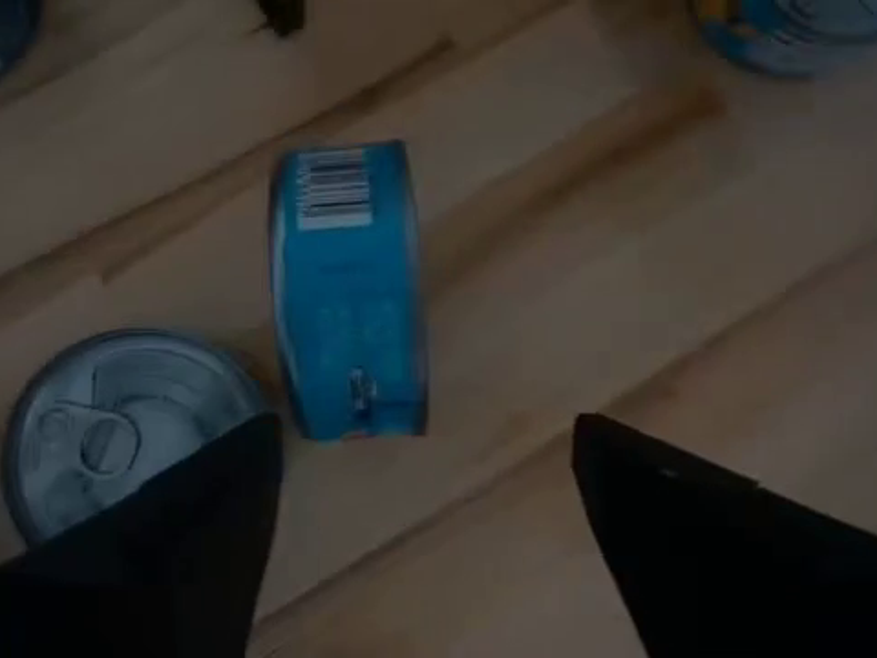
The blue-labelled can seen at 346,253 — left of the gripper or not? yes
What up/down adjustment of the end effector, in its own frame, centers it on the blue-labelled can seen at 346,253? up by 0.030 metres
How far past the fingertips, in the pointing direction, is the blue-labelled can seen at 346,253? 0.023 metres
